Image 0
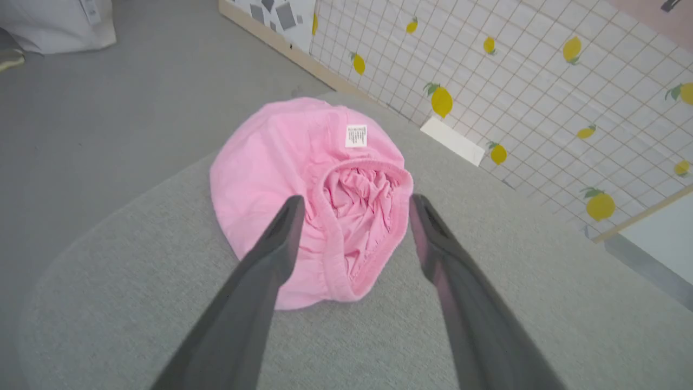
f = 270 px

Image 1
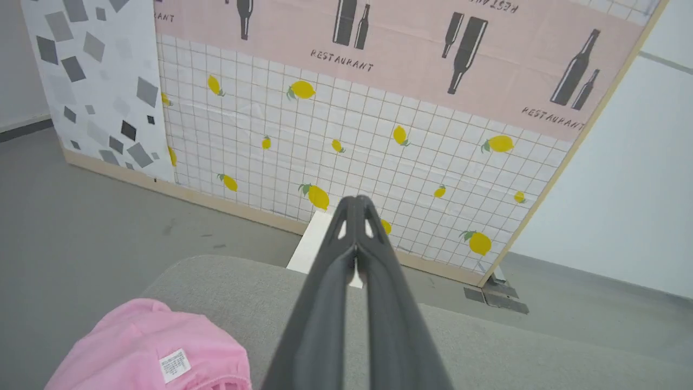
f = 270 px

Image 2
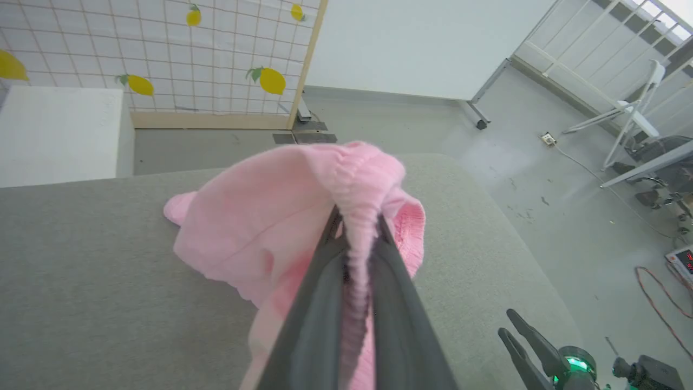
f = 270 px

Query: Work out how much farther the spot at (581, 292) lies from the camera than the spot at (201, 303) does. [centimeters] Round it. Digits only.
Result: 67
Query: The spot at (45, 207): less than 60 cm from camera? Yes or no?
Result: Yes
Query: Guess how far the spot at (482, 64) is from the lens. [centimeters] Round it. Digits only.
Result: 127
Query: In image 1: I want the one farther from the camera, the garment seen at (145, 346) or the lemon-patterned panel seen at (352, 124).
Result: lemon-patterned panel
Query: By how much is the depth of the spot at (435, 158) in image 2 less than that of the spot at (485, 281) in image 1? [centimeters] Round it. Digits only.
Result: 34
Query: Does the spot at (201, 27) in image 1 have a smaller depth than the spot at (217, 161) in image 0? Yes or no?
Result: No
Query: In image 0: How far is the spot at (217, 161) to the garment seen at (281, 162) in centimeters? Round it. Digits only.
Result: 6
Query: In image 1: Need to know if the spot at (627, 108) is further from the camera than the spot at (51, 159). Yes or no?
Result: No
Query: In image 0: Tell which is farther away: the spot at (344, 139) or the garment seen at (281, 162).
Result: spot at (344, 139)
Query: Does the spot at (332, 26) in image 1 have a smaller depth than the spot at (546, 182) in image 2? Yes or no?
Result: Yes
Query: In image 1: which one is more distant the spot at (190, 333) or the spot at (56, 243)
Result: spot at (56, 243)
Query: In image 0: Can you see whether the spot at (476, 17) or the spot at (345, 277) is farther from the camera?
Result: spot at (476, 17)
